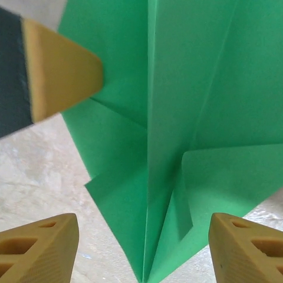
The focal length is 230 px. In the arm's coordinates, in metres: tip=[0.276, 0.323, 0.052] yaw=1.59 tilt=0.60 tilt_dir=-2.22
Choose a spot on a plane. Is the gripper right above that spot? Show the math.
Plane: at (191, 100)
Going straight down, the gripper lands at: (169, 202)
Gap right in the image ≈ 0.011 m
Gap up in the image ≈ 0.050 m
Image right, in the arm's axes = (cos(yaw), sin(yaw)) = (cos(1.59), sin(1.59)) = (-0.019, 1.000)
Image up, in the arm's axes = (-sin(yaw), cos(yaw)) = (-1.000, -0.019)
Move = gap right × image right + gap up × image up = 0.011 × (-0.019, 1.000) + 0.050 × (-1.000, -0.019) = (-0.050, 0.010) m
Goal = tip + move = (0.276, 0.323) + (-0.050, 0.010) = (0.226, 0.333) m
Length of the move = √((-0.050)² + 0.010²) = 0.051 m
Lined up (within 0.02 m)? 0.051 ≥ 0.02, so no
